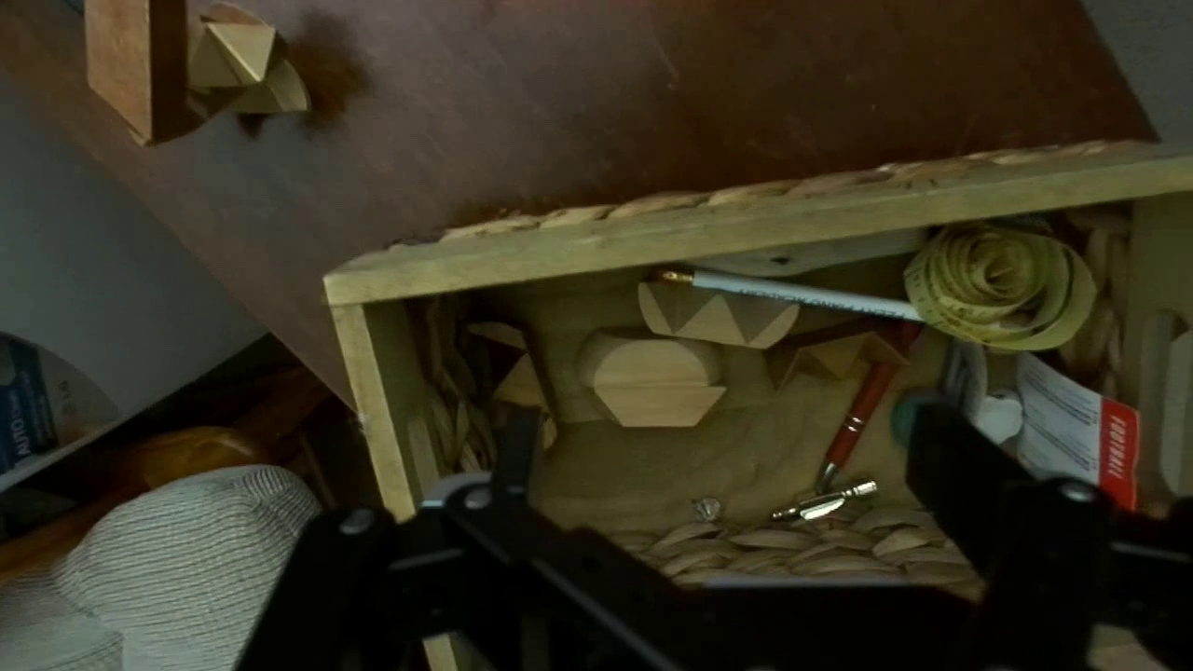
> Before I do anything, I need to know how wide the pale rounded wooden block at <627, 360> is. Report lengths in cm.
2.5 centimetres wide.
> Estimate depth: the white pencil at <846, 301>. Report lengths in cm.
Looks like 30.6 centimetres.
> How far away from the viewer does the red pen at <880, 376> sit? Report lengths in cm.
The depth is 33.6 centimetres.
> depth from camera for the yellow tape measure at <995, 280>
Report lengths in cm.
Approximately 27.7 centimetres.
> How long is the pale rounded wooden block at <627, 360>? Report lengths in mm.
Around 69 millimetres, longest side.
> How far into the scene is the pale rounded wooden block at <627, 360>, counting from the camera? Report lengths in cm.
Roughly 32.3 centimetres from the viewpoint.
